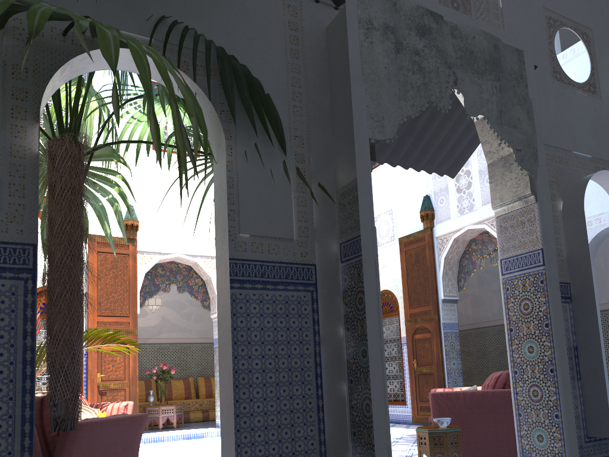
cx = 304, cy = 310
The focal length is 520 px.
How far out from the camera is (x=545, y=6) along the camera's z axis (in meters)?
3.51

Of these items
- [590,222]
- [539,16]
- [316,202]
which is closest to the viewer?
[316,202]

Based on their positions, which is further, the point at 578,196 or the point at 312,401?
the point at 578,196

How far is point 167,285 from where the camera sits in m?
6.98

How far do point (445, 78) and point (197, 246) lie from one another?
4.92 meters

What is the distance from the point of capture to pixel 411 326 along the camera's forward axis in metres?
6.86

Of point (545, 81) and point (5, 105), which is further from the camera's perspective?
point (545, 81)

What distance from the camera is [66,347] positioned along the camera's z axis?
2.15 metres

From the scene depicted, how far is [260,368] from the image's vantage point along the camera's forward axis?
214 centimetres

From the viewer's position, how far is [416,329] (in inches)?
268

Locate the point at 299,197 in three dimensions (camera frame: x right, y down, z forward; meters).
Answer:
(-0.02, -0.51, 2.35)

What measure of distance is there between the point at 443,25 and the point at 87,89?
1.74 m

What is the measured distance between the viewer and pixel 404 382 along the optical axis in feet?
23.5

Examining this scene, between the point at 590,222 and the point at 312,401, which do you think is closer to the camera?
the point at 312,401

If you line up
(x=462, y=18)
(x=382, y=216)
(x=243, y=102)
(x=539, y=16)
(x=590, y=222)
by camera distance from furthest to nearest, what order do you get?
(x=382, y=216) → (x=590, y=222) → (x=539, y=16) → (x=462, y=18) → (x=243, y=102)

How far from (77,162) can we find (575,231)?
282 cm

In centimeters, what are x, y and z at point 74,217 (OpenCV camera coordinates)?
(-98, -40, 223)

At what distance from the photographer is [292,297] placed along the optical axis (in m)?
2.26

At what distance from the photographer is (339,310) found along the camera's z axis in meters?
2.39

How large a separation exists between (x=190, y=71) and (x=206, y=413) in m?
6.82

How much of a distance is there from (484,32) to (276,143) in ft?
4.33

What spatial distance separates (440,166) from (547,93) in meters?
0.80

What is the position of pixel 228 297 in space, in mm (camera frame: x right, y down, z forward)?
(-288, -52, 1977)
